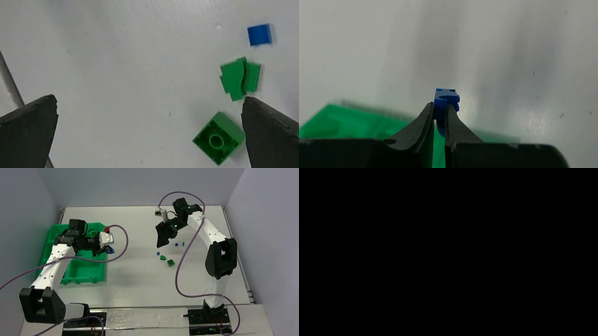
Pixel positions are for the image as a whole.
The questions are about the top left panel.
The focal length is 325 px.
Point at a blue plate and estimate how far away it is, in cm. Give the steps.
Position in the image: (260, 35)
Opposite edges: (248, 36), (270, 33)
Apparent size = sqrt((270 - 248)^2 + (36 - 33)^2) = 22 px
True size ≈ 1.7 cm
Depth = focal length * true size / apparent size = 325 * 1.7 / 22 = 25.1 cm
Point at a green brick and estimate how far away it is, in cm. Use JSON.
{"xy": [219, 137], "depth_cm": 28.1}
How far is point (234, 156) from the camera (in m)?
0.295
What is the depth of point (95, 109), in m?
0.363
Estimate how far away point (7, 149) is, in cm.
10.3
